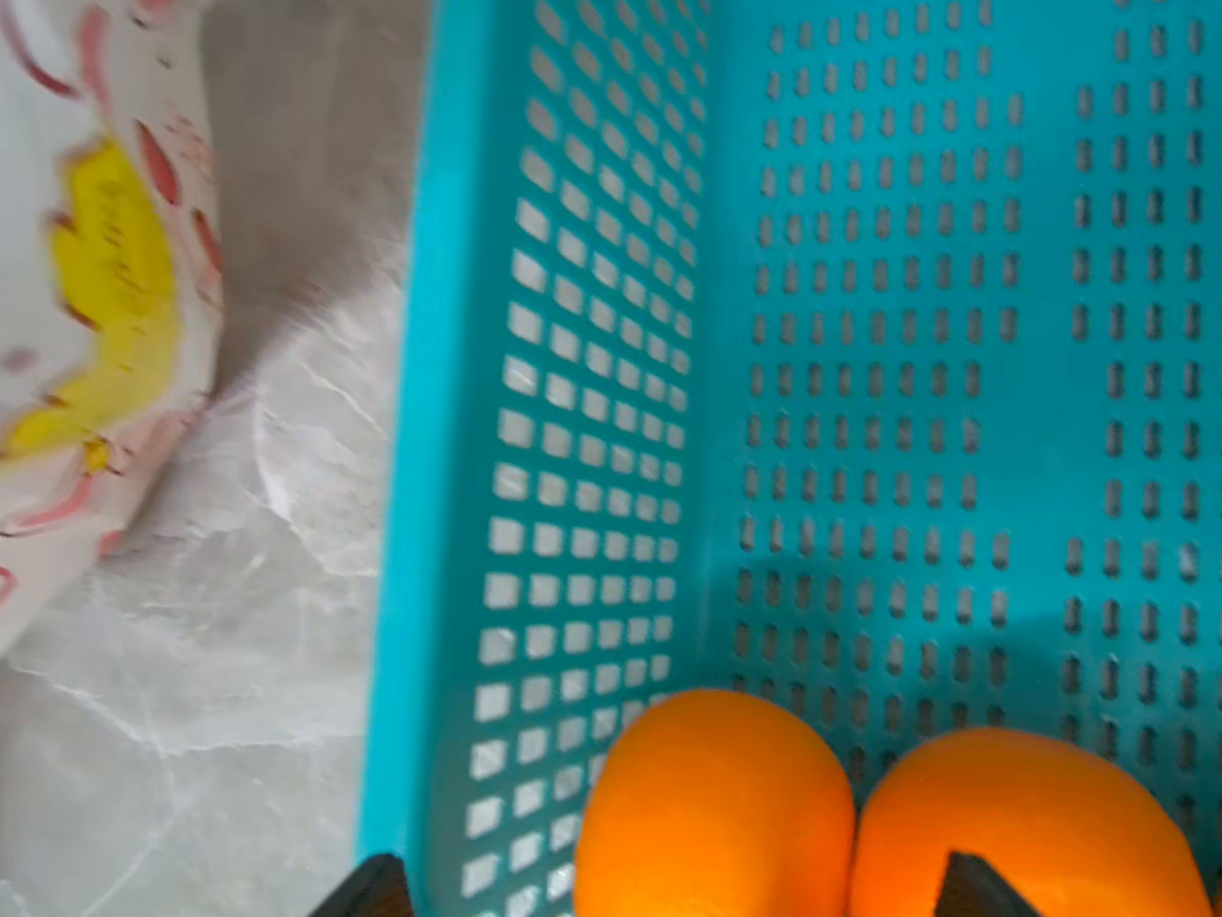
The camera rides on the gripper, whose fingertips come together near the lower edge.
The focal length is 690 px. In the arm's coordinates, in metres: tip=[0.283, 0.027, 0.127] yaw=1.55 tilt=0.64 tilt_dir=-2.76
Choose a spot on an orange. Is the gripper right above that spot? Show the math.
Orange: pixel (717, 816)
Going straight down, the gripper lands at: (735, 803)
Offset right in the picture ≈ -0.003 m
Offset up in the picture ≈ -0.002 m
Picture right, in the arm's axes = (cos(yaw), sin(yaw)) = (cos(1.55), sin(1.55)) = (0.021, 1.000)
Picture up, in the arm's axes = (-sin(yaw), cos(yaw)) = (-1.000, 0.021)
Move = offset right × picture right + offset up × picture up = -0.003 × (0.021, 1.000) + (-0.002) × (-1.000, 0.021) = (0.002, -0.003) m
New position = tip + move = (0.283, 0.027) + (0.002, -0.003) = (0.285, 0.024) m
Length of the move = √(0.002² + (-0.003)²) = 0.004 m
Lined up (within 0.02 m)? 0.004 < 0.02, so yes
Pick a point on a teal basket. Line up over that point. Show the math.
Teal basket: pixel (1033, 336)
Going straight down, the gripper lands at: (735, 803)
Offset right in the picture ≈ 0.073 m
Offset up in the picture ≈ 0.107 m
Picture right, in the arm's axes = (cos(yaw), sin(yaw)) = (cos(1.55), sin(1.55)) = (0.021, 1.000)
Picture up, in the arm's axes = (-sin(yaw), cos(yaw)) = (-1.000, 0.021)
Move = offset right × picture right + offset up × picture up = 0.073 × (0.021, 1.000) + 0.107 × (-1.000, 0.021) = (-0.105, 0.075) m
New position = tip + move = (0.283, 0.027) + (-0.105, 0.075) = (0.178, 0.102) m
Length of the move = √((-0.105)² + 0.075²) = 0.129 m
Already lined up (within 0.02 m)? 0.129 ≥ 0.02, so no
